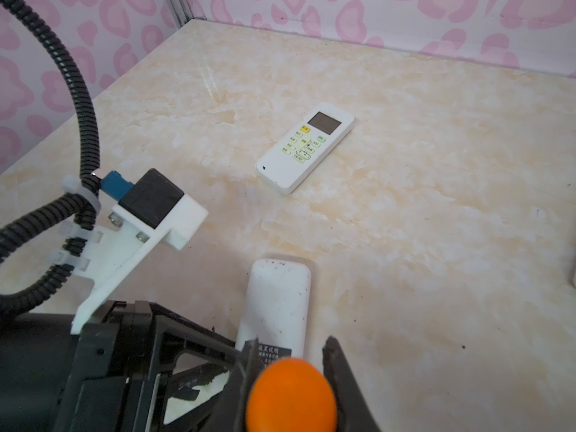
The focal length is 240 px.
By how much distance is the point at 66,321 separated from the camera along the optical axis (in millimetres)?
122

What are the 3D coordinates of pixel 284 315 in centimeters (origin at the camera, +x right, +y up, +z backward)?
(-0.3, -7.6, -19.8)

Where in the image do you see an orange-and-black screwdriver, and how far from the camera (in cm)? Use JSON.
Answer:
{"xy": [291, 396], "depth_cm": 6.5}

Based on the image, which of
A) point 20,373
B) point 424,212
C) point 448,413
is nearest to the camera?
point 20,373

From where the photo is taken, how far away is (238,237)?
25.8 centimetres

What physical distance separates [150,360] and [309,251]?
0.512 ft

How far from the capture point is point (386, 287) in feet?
0.705

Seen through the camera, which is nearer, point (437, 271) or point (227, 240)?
point (437, 271)

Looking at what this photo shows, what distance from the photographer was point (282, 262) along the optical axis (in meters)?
0.221

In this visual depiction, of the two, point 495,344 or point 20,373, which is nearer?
point 20,373

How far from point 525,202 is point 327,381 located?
0.281 m

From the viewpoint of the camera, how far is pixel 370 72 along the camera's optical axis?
36.3 centimetres

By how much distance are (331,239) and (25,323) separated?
213 mm

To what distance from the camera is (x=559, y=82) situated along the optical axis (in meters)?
0.305

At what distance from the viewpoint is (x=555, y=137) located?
26.8 centimetres

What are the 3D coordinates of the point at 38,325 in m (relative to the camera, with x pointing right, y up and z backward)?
(-0.118, -0.049, -0.114)

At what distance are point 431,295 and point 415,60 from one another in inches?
12.97

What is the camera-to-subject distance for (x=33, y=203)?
1.054 feet
